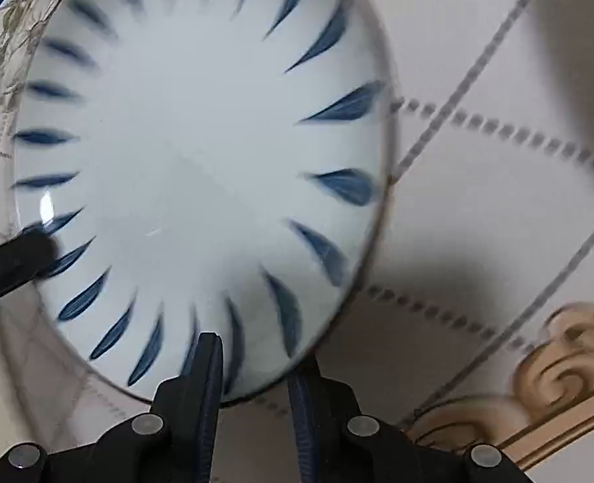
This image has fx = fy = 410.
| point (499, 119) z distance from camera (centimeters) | 9.9 |
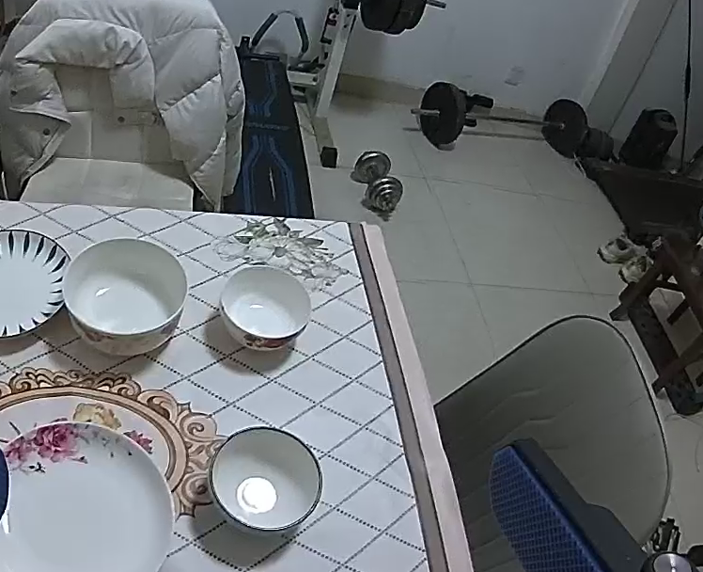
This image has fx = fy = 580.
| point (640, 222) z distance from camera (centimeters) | 260.9 |
